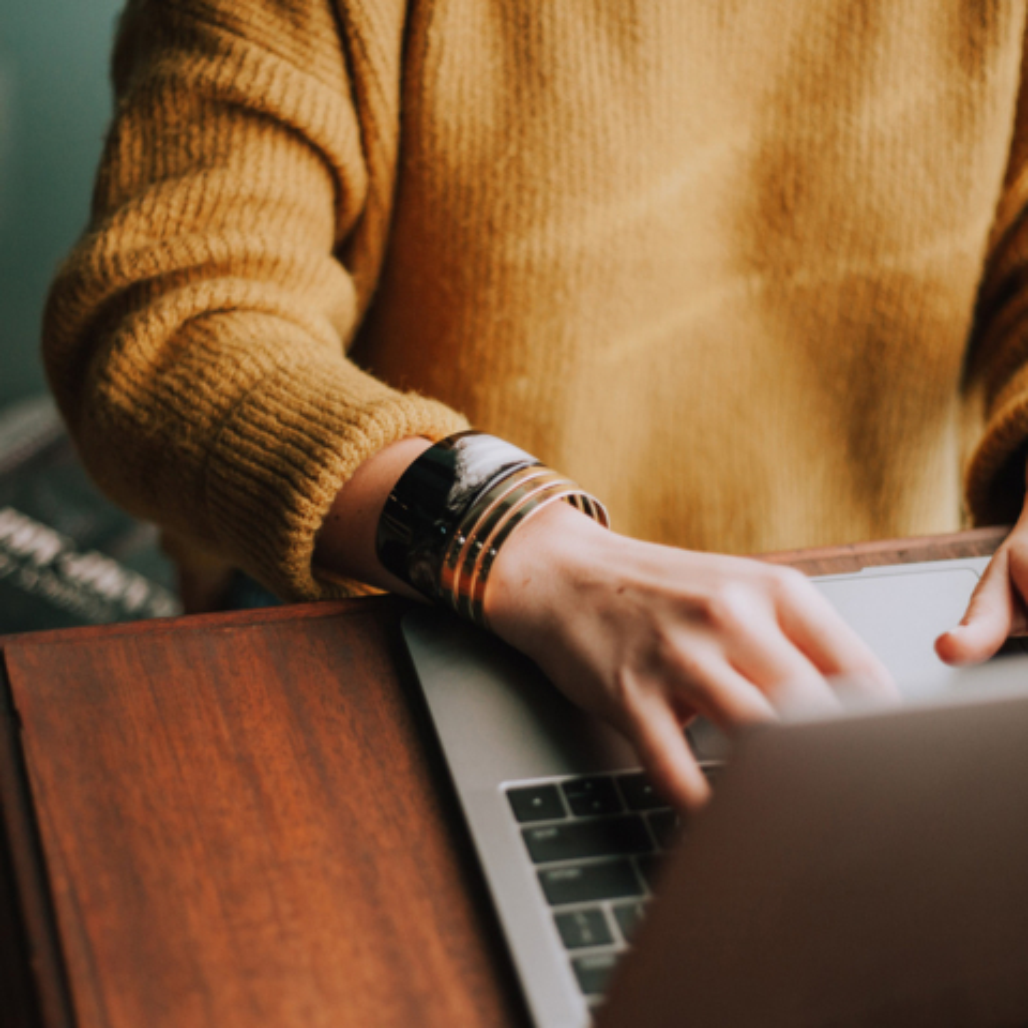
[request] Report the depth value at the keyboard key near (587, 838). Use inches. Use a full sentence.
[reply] The distance from the camera to the keyboard key near (587, 838) is 18.3 inches.
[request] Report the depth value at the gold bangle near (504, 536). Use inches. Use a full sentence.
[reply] The distance from the camera to the gold bangle near (504, 536) is 21.5 inches.
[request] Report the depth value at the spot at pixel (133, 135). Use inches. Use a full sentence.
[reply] The distance from the camera to the spot at pixel (133, 135) is 27.0 inches.
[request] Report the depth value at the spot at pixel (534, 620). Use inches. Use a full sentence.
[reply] The distance from the camera to the spot at pixel (534, 620) is 20.7 inches.
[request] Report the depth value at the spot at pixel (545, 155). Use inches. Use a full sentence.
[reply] The distance from the camera to the spot at pixel (545, 155) is 28.8 inches.
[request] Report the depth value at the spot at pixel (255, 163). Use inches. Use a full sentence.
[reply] The distance from the camera to the spot at pixel (255, 163) is 26.5 inches.
